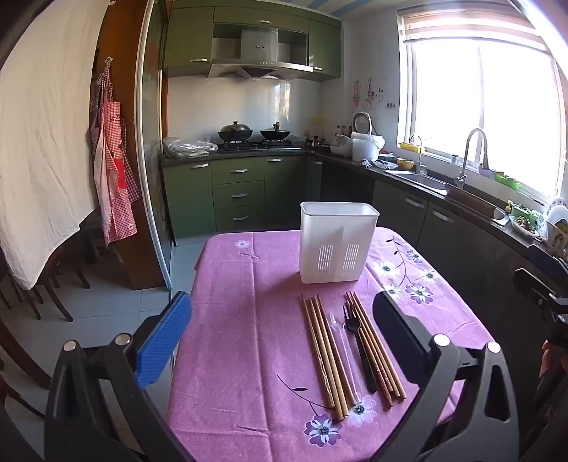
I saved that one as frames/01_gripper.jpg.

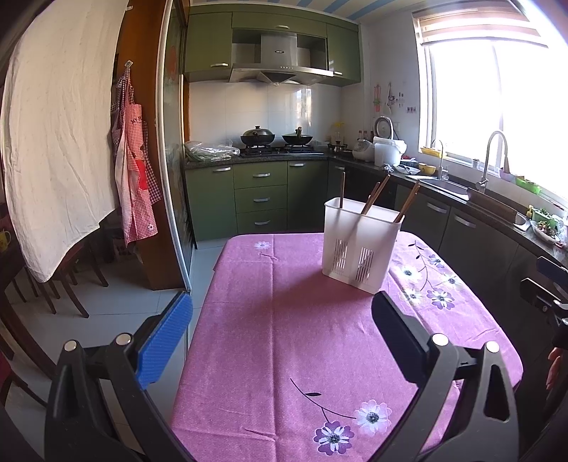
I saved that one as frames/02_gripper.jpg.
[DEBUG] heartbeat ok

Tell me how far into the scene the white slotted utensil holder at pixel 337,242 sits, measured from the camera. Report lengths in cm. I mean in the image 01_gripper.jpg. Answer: 39.7
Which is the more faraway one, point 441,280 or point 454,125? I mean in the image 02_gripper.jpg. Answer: point 454,125
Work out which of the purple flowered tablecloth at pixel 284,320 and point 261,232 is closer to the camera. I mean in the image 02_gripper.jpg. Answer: purple flowered tablecloth at pixel 284,320
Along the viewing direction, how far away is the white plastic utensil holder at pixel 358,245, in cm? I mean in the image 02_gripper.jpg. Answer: 37.8
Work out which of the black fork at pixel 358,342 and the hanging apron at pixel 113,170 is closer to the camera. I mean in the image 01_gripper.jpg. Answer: black fork
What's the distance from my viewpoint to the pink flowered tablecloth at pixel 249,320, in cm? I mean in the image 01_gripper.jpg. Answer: 35.7
